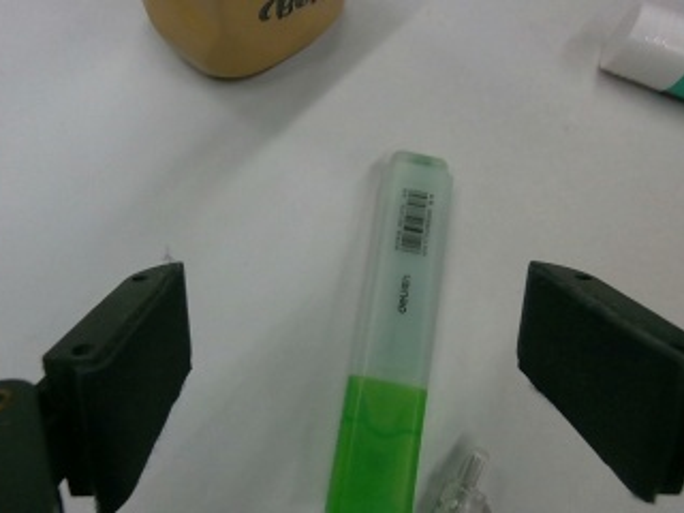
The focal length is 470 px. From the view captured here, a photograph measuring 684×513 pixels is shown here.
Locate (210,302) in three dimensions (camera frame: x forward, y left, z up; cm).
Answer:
(15.9, 4.6, -1.6)

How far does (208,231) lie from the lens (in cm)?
16.7

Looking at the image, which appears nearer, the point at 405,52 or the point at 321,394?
the point at 321,394

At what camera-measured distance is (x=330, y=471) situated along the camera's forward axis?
144 millimetres

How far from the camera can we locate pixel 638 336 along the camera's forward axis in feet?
0.238

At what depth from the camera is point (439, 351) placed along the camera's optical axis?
0.159 m

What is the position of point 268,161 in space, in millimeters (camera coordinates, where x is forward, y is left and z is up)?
(178, 29, 37)

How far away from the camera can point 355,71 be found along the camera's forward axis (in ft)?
0.640

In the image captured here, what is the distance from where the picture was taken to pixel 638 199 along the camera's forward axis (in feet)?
0.605

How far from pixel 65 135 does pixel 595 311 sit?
187mm

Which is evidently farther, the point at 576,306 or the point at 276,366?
the point at 276,366

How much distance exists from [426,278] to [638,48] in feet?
0.417

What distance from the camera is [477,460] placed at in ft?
0.485

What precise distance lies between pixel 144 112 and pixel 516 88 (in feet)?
0.503

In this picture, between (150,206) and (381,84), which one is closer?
(150,206)

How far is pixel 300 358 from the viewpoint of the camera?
0.155 metres

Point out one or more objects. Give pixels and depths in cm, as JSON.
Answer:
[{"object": "green highlighter", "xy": [398, 321], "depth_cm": 14.5}]
